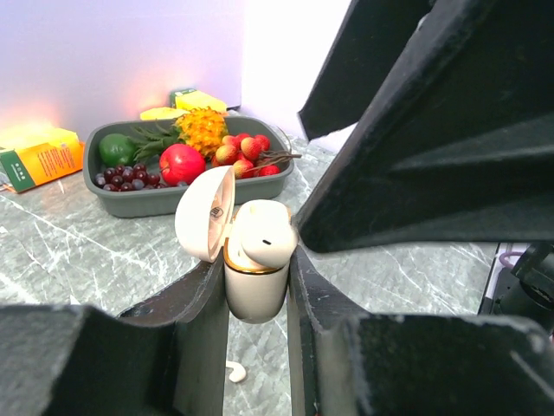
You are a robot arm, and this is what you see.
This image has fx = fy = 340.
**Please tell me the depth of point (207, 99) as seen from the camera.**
Approx. 0.800 m

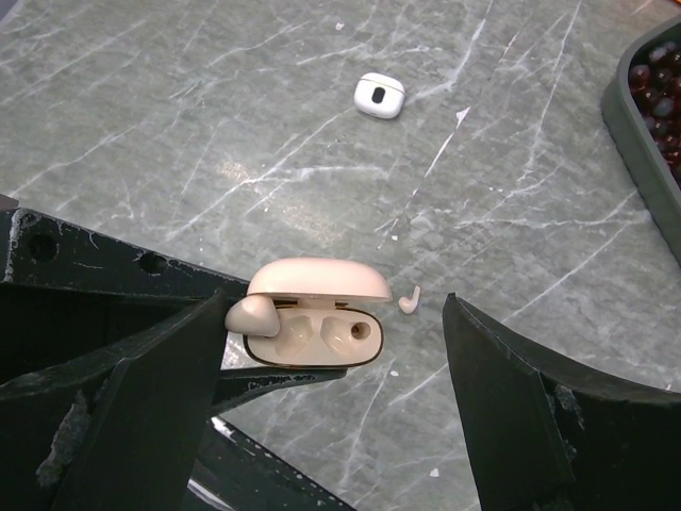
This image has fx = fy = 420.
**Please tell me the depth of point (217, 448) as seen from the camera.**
Approx. 0.420 m

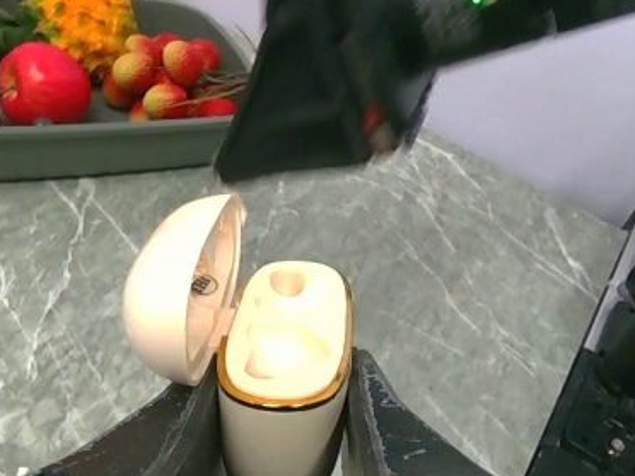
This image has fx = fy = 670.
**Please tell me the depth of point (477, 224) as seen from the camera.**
Approx. 0.680 m

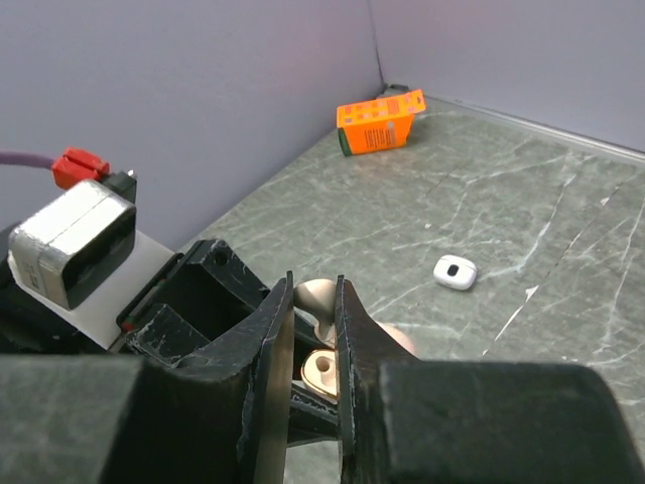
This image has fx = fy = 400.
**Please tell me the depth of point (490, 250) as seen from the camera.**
Approx. 0.561 m

